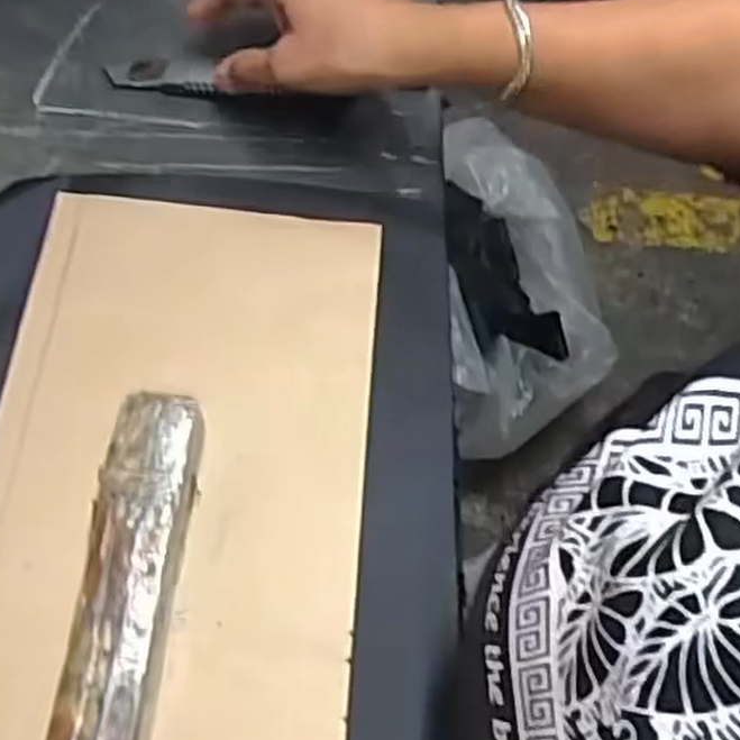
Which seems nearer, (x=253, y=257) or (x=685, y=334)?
(x=253, y=257)

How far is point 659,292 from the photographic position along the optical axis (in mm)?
1654

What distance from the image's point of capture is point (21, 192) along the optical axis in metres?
0.527

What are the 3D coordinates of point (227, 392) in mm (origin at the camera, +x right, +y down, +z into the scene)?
(-77, 12, 474)

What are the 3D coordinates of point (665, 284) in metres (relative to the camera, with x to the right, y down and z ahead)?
(0.551, -0.160, 1.656)

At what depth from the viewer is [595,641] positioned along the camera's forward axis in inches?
10.23

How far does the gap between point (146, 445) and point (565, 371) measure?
939 mm

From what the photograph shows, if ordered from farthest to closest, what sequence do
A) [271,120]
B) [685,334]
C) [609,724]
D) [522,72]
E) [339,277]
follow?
[685,334]
[271,120]
[339,277]
[522,72]
[609,724]

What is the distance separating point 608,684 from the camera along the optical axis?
0.823 ft

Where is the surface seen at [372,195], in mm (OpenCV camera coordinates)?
(1, -108, 545)

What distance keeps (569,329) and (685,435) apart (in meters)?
1.075

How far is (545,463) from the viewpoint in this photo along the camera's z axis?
4.675 ft

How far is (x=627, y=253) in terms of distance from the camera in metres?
1.682

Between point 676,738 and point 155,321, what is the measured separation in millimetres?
348

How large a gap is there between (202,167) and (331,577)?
0.877 feet

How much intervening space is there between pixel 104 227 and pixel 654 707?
1.297 ft

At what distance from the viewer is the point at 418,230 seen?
21.20 inches

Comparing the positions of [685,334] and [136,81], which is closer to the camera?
[136,81]

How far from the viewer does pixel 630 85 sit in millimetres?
417

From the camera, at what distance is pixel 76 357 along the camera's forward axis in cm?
47.3

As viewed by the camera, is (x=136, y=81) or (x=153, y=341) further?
(x=136, y=81)

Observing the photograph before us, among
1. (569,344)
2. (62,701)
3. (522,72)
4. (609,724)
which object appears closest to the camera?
(609,724)

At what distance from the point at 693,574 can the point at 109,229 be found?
1.265 feet
